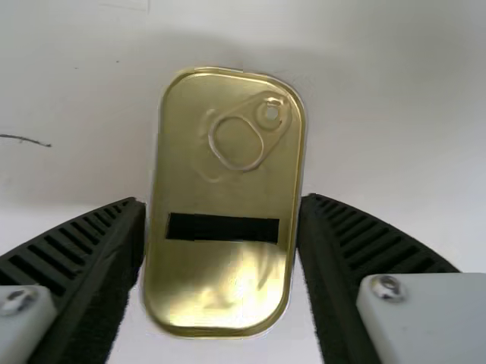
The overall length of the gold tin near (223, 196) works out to 4.0 inches.
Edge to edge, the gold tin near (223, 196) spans 2.2 inches.
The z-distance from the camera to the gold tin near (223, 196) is 4.4 inches.
